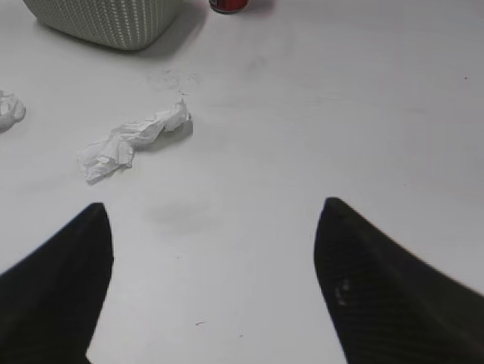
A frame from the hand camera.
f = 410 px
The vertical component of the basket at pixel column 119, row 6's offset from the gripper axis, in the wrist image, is 3.0 centimeters up.
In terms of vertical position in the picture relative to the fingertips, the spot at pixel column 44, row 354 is further down.
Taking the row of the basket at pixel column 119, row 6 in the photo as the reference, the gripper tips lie below it.
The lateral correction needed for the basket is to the left.
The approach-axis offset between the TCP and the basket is 36.8 centimeters.
